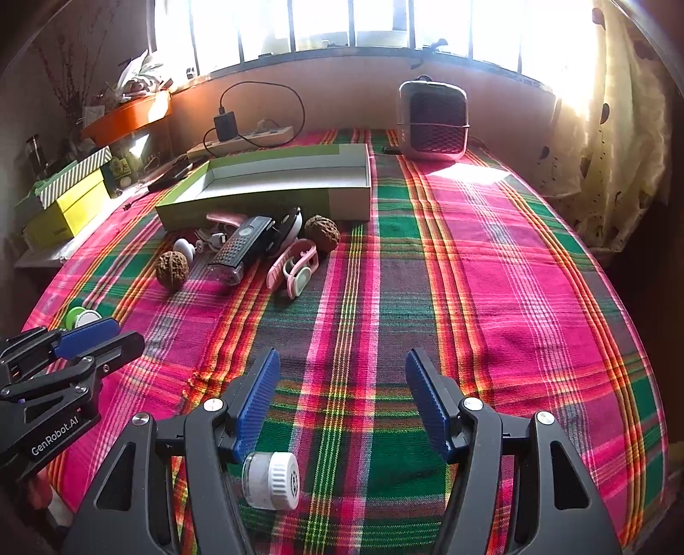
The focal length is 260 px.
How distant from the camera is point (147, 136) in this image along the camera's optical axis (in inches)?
18.31

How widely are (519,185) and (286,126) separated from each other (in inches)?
21.38

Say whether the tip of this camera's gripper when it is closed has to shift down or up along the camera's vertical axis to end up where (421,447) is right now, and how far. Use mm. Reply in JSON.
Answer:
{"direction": "down", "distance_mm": 41}

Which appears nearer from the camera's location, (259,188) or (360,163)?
(259,188)

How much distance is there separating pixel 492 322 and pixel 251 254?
182 mm

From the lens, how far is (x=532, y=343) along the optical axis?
13.6 cm

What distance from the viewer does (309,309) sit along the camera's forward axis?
17.3 centimetres

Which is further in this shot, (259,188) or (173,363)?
(259,188)

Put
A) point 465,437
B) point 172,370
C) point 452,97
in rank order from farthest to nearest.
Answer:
1. point 452,97
2. point 172,370
3. point 465,437

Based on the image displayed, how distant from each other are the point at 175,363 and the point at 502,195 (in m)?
0.396

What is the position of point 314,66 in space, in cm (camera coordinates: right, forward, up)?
(-5.9, 45.3, 51.4)

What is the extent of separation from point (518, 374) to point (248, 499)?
156 mm

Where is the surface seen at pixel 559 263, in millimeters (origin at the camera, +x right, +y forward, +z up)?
(214, 190, 22)

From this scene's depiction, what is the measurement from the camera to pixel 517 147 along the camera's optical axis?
0.505 m

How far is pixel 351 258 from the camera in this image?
0.676ft

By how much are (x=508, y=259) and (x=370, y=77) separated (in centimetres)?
53.4

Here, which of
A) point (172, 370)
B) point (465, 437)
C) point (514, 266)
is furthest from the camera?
point (514, 266)

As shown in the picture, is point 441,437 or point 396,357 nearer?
point 441,437

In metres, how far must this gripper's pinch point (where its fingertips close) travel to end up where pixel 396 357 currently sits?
0.035

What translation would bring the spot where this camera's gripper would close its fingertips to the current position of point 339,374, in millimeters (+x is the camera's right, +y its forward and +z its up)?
(-2, 9, -12)

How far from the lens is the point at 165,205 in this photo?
9.29 inches

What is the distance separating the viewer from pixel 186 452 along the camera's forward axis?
0.164 feet

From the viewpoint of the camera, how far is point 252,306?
176mm

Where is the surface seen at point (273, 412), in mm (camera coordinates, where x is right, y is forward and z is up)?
(-35, 122, -66)

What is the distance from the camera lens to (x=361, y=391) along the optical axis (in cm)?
13.0

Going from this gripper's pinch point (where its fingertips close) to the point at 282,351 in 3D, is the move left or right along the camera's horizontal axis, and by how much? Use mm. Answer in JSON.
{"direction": "left", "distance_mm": 35}

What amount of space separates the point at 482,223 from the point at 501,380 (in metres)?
0.172
